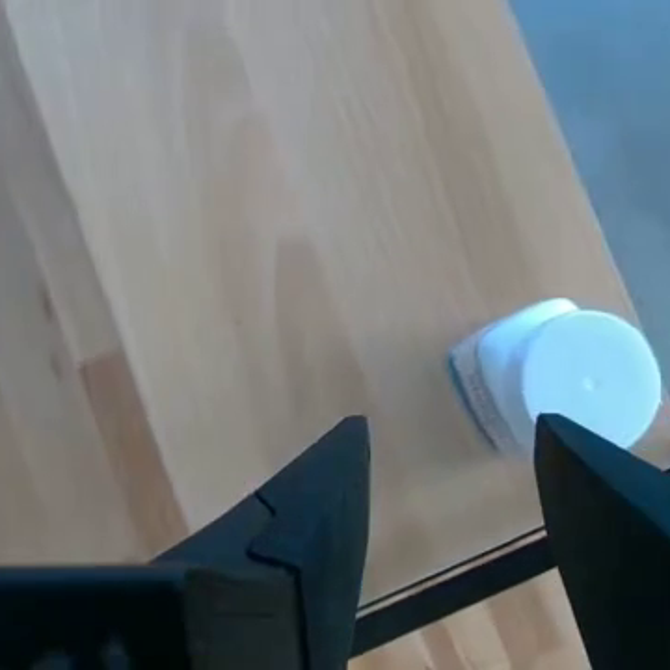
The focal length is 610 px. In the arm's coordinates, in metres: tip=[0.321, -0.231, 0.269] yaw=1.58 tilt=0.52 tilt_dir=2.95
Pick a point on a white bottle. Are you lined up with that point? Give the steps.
White bottle: at (564, 378)
Where the gripper would land: (394, 430)
Gap right in the picture ~ 0.036 m
Gap up in the picture ~ 0.014 m
Picture right, in the arm's axes = (cos(yaw), sin(yaw)) = (cos(1.58), sin(1.58)) = (-0.009, 1.000)
Picture up, in the arm's axes = (-sin(yaw), cos(yaw)) = (-1.000, -0.009)
Move = gap right * picture right + gap up * picture up = 0.036 * (-0.009, 1.000) + 0.014 * (-1.000, -0.009) = (-0.014, 0.036) m
Target = tip + move = (0.321, -0.231) + (-0.014, 0.036) = (0.307, -0.195) m
Distance to move = sqrt((-0.014)**2 + 0.036**2) = 0.039 m
Lined up (within 0.02 m)? 0.039 >= 0.02, so no
